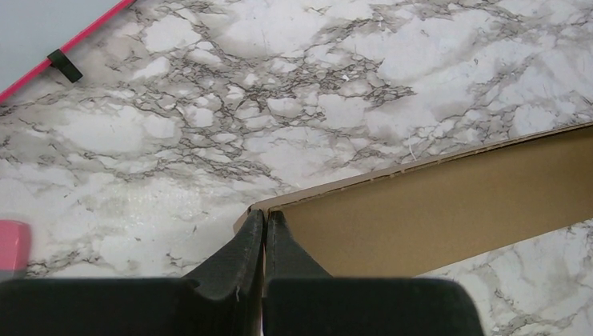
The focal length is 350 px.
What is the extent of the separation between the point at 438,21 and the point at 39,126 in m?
0.477

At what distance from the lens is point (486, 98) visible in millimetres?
455

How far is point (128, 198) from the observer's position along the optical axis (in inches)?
13.33

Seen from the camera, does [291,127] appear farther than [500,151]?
Yes

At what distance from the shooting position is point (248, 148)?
14.71 inches

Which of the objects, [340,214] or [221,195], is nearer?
[340,214]

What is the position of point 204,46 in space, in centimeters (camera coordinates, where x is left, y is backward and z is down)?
(10.1, -37.7, -13.3)

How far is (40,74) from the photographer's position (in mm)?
335

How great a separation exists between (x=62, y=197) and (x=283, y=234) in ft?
1.009

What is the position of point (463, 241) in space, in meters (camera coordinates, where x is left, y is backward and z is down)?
(-0.102, -0.213, 0.045)

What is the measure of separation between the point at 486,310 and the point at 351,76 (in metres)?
0.321

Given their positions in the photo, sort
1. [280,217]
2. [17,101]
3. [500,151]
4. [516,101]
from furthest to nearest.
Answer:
[516,101], [17,101], [500,151], [280,217]

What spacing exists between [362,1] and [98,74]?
316mm

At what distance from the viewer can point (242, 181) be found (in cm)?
36.7

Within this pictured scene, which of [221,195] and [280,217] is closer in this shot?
[280,217]

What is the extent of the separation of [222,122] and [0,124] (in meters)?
0.211

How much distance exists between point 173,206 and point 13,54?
0.194 meters

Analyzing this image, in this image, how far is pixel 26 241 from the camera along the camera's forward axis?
30.7cm

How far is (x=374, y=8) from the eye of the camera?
435mm

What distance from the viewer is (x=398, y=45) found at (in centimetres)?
43.5

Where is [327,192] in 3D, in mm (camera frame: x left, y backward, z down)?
(-17, -193, 14)

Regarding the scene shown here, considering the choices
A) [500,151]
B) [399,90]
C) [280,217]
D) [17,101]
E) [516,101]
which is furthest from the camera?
[516,101]

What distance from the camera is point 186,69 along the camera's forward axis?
36.9cm
